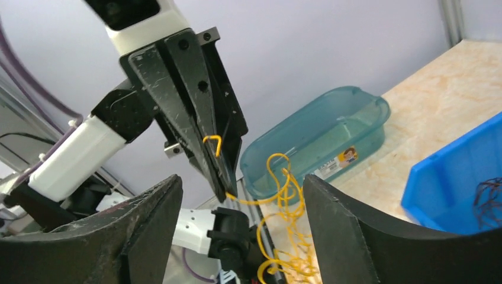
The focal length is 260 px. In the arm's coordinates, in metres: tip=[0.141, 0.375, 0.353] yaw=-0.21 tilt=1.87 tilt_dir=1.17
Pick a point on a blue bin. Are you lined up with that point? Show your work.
Blue bin: at (445, 177)
Going straight down, the gripper lands: below the picture
Error right in the picture ≈ 0.177 m
Error up in the picture ≈ 0.174 m
Picture right, in the arm's axes = (cos(yaw), sin(yaw)) = (cos(-0.21), sin(-0.21)) = (0.978, -0.208)
Picture up, in the arm's axes = (-sin(yaw), cos(yaw)) = (0.208, 0.978)
Move = error right · picture right + error up · picture up = 0.177 · (0.978, -0.208) + 0.174 · (0.208, 0.978) = (0.209, 0.133) m
Target = tip + move = (0.141, 0.375) + (0.209, 0.133) = (0.350, 0.508) m
Length of the move = √(0.209² + 0.133²) = 0.248 m
Lined up (within 0.02 m)? 0.248 ≥ 0.02, so no
